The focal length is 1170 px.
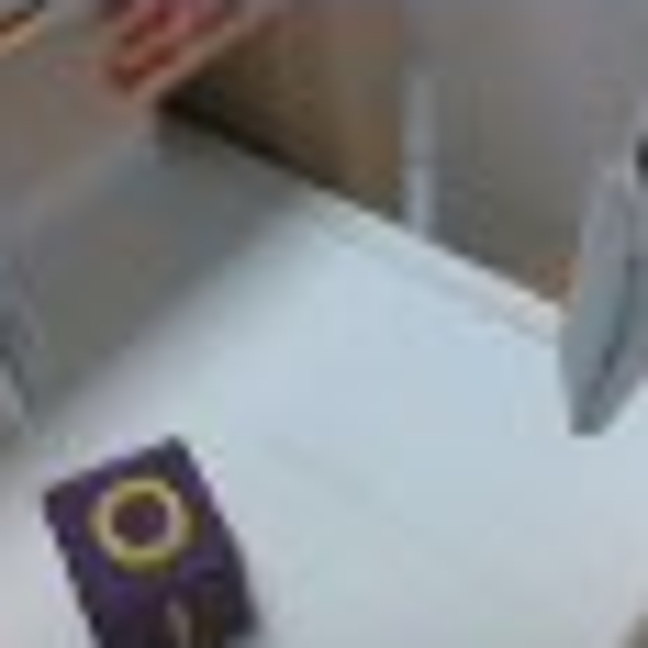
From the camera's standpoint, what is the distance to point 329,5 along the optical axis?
14.11 inches

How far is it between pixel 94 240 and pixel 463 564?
0.530ft

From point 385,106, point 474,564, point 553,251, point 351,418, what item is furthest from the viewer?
point 553,251

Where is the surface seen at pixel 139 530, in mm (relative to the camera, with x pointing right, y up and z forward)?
(-41, -46, 259)

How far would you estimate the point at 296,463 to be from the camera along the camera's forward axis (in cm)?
30.9

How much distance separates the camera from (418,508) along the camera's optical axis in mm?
297

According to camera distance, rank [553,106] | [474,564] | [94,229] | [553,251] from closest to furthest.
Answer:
[474,564] → [94,229] → [553,106] → [553,251]

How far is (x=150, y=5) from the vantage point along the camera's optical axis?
0.285m

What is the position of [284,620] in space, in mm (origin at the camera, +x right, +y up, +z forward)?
(-9, -71, 278)

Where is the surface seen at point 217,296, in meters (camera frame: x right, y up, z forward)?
(-0.032, 0.008, 0.353)

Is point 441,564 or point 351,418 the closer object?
point 441,564

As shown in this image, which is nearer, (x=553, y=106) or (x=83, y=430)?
(x=83, y=430)

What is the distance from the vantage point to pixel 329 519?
0.296 m

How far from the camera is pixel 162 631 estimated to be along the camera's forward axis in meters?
0.258

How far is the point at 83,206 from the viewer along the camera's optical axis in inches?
15.00

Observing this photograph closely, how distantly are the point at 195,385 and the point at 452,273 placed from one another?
84mm

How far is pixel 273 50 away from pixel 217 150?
4.0 centimetres

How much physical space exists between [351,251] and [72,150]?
0.105 m

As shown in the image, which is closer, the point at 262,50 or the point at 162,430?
the point at 162,430

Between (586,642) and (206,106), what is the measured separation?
0.230 metres

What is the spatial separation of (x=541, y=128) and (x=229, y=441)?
0.700ft

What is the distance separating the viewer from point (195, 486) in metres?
0.264

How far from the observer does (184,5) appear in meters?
0.294
